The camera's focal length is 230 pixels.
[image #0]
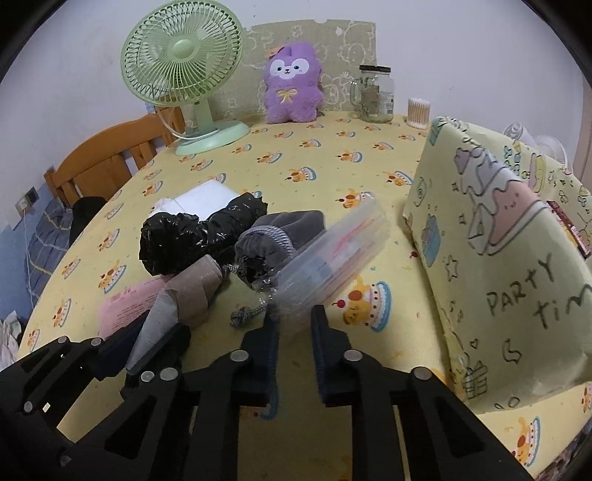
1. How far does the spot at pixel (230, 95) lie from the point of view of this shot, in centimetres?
Approx. 49.7 cm.
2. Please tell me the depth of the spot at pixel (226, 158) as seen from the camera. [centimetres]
Approx. 33.4 cm.
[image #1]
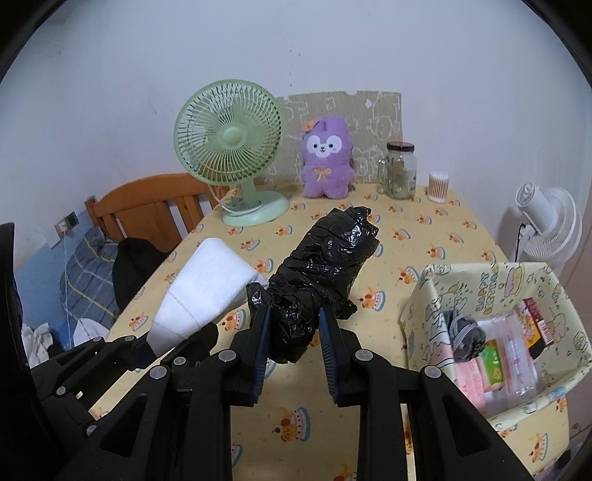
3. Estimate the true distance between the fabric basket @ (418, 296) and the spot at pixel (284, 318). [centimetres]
Approx. 14.3 cm.
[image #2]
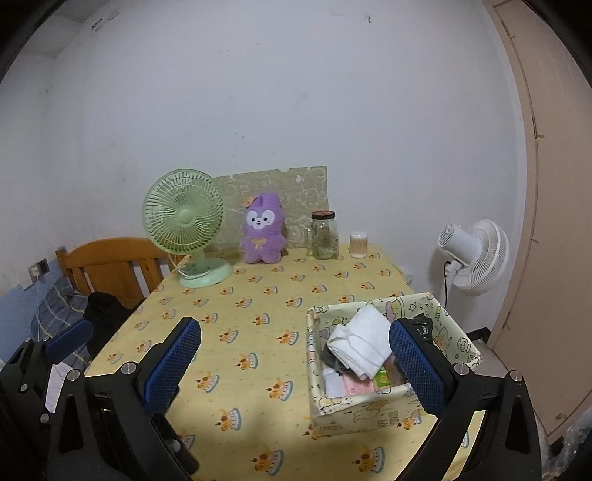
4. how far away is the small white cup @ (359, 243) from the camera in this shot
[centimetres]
Approx. 67.1 cm.
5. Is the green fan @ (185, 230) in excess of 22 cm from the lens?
Yes.
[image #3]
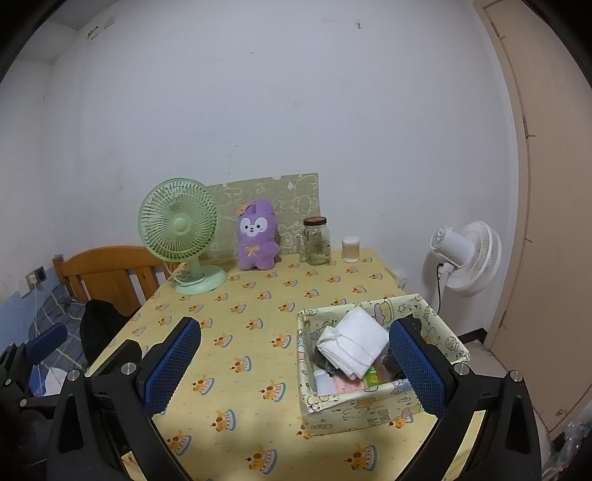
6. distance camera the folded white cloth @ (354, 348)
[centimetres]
Approx. 25.3 cm.
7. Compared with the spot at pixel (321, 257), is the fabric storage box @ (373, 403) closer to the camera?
Yes.
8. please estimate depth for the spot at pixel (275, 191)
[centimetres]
Approx. 74.5 cm.
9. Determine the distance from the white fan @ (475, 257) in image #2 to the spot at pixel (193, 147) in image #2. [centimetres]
Approx. 104.1 cm.
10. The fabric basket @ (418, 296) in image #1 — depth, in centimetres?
Approx. 18.8 cm.
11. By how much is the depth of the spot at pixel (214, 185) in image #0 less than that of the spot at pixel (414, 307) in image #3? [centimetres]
10.4 cm.
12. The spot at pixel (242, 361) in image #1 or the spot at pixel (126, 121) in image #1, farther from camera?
The spot at pixel (126, 121) in image #1.
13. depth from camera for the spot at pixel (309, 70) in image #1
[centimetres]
Approx. 46.2 cm.
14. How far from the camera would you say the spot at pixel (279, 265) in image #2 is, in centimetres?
Approx. 68.7 cm.
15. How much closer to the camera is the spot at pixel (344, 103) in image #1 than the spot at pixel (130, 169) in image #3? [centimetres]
17.5 cm.
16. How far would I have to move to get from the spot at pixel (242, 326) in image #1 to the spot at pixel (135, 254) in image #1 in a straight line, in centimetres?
Approx. 68.1 cm.
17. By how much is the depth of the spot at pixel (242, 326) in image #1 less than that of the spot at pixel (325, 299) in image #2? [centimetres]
21.5 cm.
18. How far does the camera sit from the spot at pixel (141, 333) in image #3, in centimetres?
Approx. 42.2 cm.
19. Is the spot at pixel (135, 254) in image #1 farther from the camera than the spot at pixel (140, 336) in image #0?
Yes.
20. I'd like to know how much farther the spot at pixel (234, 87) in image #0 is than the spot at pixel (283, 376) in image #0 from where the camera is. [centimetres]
Approx. 36.9 cm.
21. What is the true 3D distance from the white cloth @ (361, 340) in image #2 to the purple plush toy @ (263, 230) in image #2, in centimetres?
Approx. 49.5 cm.
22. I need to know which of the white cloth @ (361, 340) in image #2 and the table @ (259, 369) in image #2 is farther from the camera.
The table.
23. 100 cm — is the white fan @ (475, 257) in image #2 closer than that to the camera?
Yes.
